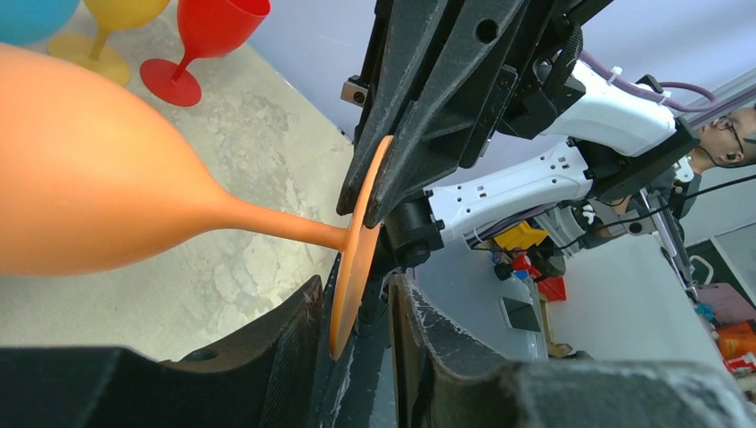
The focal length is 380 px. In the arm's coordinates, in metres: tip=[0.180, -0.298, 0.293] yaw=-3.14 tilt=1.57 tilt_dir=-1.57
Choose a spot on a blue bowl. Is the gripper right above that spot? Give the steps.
Blue bowl: pixel (29, 27)
Going straight down, the gripper lands at: (137, 426)
Error right in the image: about -0.200 m
Error up in the image: about 0.217 m
Image right, in the arm's axes = (cos(yaw), sin(yaw)) = (cos(-3.14), sin(-3.14)) = (-1.000, -0.002)
Image up, in the arm's axes = (-sin(yaw), cos(yaw)) = (0.002, -1.000)
Move = error right * image right + error up * image up = -0.200 * (-1.000, -0.002) + 0.217 * (0.002, -1.000) = (0.200, -0.217) m
Target = tip + move = (0.180, -0.298) + (0.200, -0.217) = (0.380, -0.515) m
Distance to move = sqrt(0.200^2 + (-0.217)^2) = 0.295 m
Lined up (within 0.02 m)? 0.295 >= 0.02, so no
